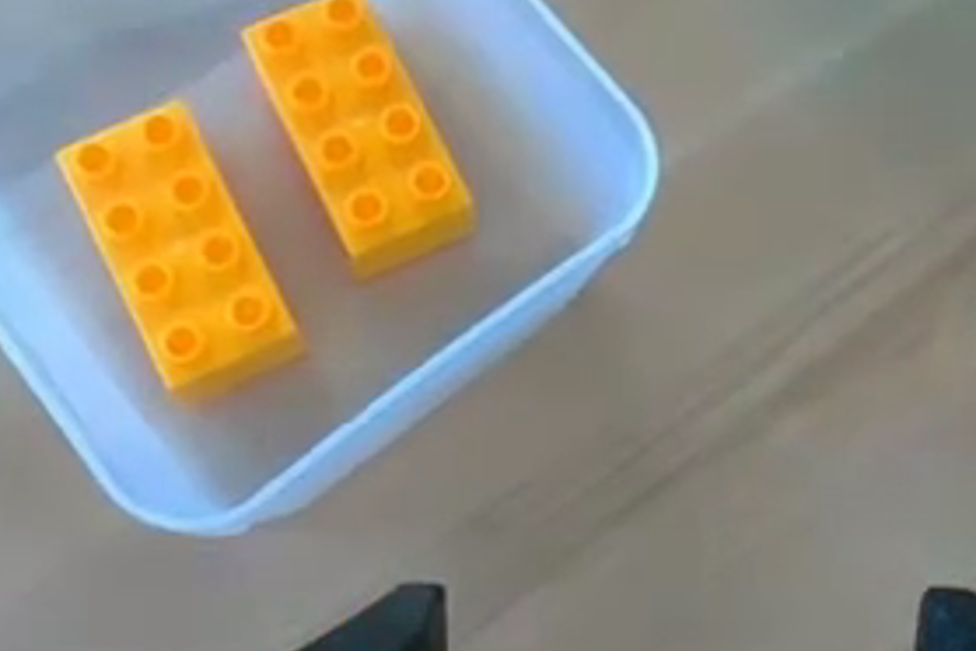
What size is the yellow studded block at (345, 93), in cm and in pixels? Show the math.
Real span ≈ 6.7 cm
Opposite edges: (304, 5), (422, 255)
Span in pixels = √((422 - 304)² + (255 - 5)²) = 276 px
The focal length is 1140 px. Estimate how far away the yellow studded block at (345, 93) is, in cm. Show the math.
Depth = focal length · real span / span in pixels = 1140 · 6.7 / 276 = 27.7 cm
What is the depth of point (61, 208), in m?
0.281
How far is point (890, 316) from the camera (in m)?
0.301
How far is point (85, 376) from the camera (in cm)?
27.3
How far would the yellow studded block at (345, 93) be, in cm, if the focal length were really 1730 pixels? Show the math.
Depth = focal length · real span / span in pixels = 1730 · 6.7 / 276 = 42.0 cm
